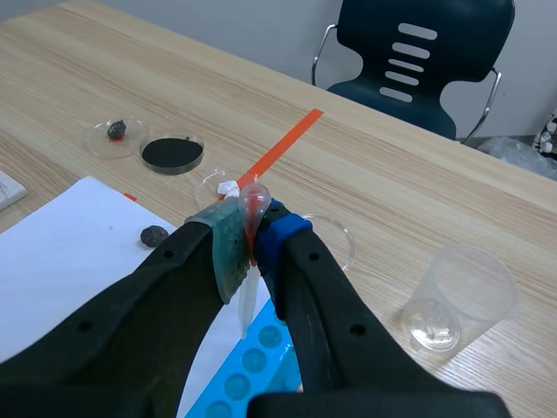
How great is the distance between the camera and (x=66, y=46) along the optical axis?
696 millimetres

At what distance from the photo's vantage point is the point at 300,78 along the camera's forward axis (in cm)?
133.8

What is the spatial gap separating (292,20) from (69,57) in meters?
0.743

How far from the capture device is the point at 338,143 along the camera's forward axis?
56.7 cm

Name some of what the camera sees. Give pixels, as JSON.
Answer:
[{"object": "dropper", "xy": [248, 295]}]

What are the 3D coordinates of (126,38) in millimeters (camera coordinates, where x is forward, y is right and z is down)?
(729, -304, -341)

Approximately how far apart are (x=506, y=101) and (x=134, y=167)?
63.37 inches

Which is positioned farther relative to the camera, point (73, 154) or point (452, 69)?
point (452, 69)

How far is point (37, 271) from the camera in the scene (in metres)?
0.393

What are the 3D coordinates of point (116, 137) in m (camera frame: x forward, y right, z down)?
(0.533, -0.235, -0.103)

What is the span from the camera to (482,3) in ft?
2.983

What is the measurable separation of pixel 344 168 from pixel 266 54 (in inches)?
35.36

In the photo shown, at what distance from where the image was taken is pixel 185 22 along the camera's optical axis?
1.201 m

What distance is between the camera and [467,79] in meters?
1.036

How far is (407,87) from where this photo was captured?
3.838 ft

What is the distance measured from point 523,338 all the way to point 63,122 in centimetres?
66.8

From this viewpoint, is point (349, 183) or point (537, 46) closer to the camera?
point (349, 183)

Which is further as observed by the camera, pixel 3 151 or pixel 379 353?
pixel 3 151
